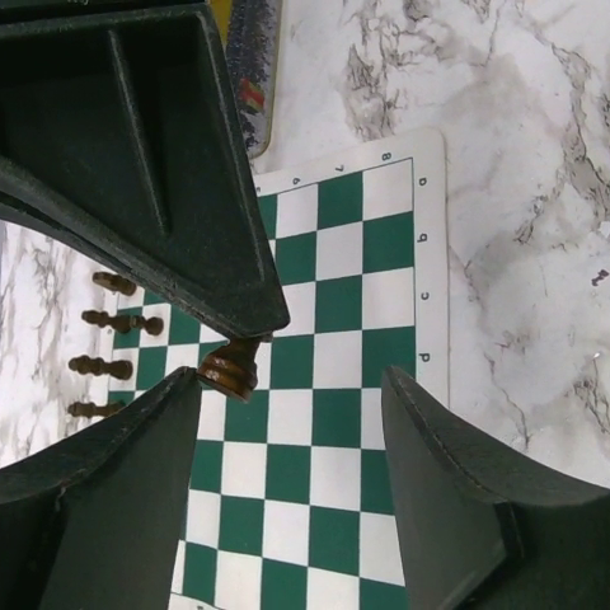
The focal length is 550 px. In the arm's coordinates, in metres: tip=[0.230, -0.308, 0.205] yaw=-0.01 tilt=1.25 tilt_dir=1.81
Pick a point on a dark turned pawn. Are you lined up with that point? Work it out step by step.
Dark turned pawn: pixel (88, 365)
Spot straight below the gripper: (289, 381)
Offset right in the image ≈ -0.313 m
Offset up in the image ≈ 0.063 m
Image right, in the arm's axes = (cos(yaw), sin(yaw)) = (cos(-0.01), sin(-0.01)) = (1.000, -0.010)
Image up, in the arm's axes = (-sin(yaw), cos(yaw)) = (0.010, 1.000)
Move = offset right × image right + offset up × image up = -0.313 × (1.000, -0.010) + 0.063 × (0.010, 1.000) = (-0.312, 0.066) m
Target = tip + move = (0.230, -0.308) + (-0.312, 0.066) = (-0.082, -0.242) m
Distance to move = √((-0.312)² + 0.066²) = 0.319 m
Lined up (within 0.02 m)? 0.319 ≥ 0.02, so no
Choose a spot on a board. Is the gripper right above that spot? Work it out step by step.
Board: pixel (290, 530)
Spot straight below the gripper: (289, 381)
Offset right in the image ≈ -0.146 m
Offset up in the image ≈ -0.057 m
Image right, in the arm's axes = (cos(yaw), sin(yaw)) = (cos(-0.01), sin(-0.01)) = (1.000, -0.010)
Image up, in the arm's axes = (-sin(yaw), cos(yaw)) = (0.010, 1.000)
Move = offset right × image right + offset up × image up = -0.146 × (1.000, -0.010) + (-0.057) × (0.010, 1.000) = (-0.147, -0.056) m
Target = tip + move = (0.230, -0.308) + (-0.147, -0.056) = (0.083, -0.364) m
Distance to move = √((-0.147)² + (-0.056)²) = 0.157 m
Lined up (within 0.02 m)? 0.157 ≥ 0.02, so no
